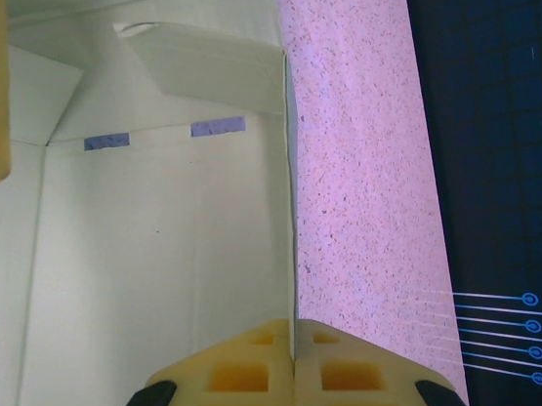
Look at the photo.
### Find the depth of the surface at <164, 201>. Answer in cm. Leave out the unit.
17.2

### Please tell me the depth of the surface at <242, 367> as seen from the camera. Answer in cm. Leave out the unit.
7.2

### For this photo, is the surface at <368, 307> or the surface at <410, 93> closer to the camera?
surface at <368, 307>

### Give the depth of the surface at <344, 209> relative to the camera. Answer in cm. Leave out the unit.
31.4

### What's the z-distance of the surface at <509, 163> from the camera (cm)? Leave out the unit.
43.8

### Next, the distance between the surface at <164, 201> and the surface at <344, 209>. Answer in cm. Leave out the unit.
17.8

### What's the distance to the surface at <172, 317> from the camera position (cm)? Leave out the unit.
16.5

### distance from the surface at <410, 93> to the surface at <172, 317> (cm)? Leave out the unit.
38.1

